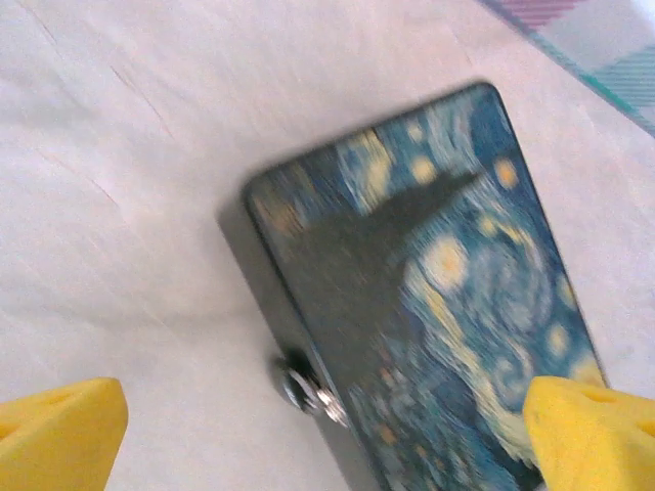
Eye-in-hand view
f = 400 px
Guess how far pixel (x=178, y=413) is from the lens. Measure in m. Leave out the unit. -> 0.243
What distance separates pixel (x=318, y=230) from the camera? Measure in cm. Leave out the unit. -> 19.4
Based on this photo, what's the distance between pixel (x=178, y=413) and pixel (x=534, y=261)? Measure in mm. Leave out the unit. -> 238
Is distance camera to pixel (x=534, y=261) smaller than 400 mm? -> Yes
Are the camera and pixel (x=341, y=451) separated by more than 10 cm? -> Yes
